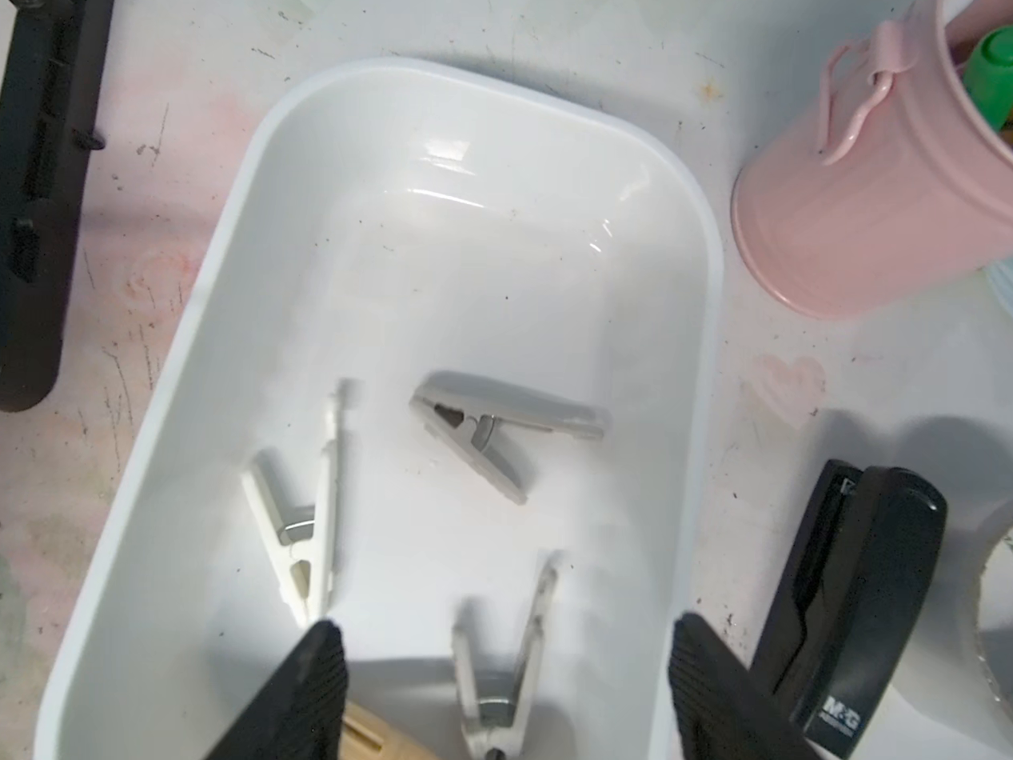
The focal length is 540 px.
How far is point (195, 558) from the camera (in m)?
0.185
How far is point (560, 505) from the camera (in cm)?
22.0
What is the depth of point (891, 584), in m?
0.195
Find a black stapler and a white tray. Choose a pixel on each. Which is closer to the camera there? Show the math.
Black stapler: pixel (851, 592), depth ≈ 19.6 cm
White tray: pixel (457, 222), depth ≈ 24.1 cm
Depths: 19.6 < 24.1
Closer: black stapler
